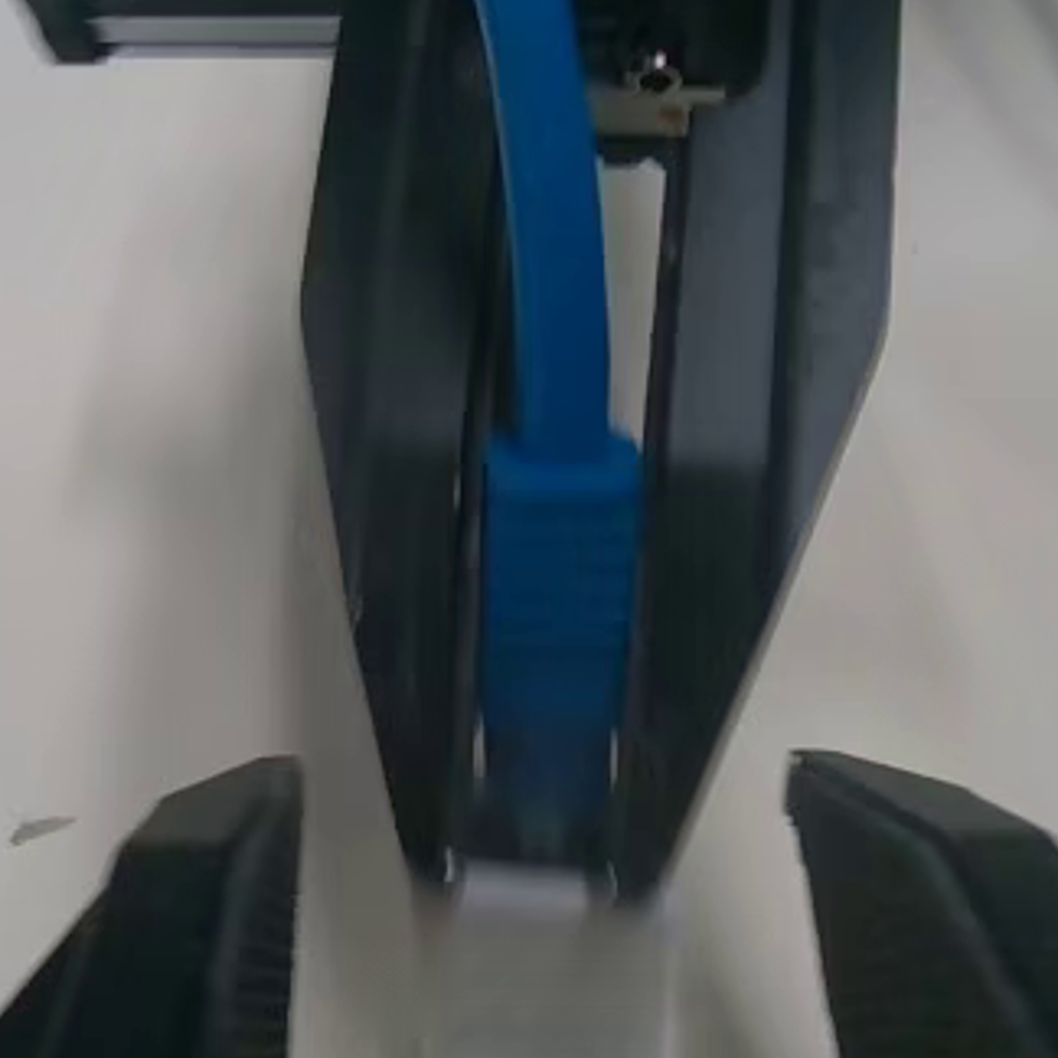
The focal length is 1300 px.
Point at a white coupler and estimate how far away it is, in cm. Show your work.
Position in the image: (546, 1040)
Edge pixels: (423, 1018), (667, 1039)
Size in the image = √((667 - 423)² + (1039 - 1018)²) = 245 px
Actual size ≈ 1.9 cm
Depth = focal length × actual size / size in the image = 1300 × 1.9 / 245 = 10.1 cm
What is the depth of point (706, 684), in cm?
8.7
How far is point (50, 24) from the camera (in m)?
0.115
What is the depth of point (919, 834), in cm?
8.4
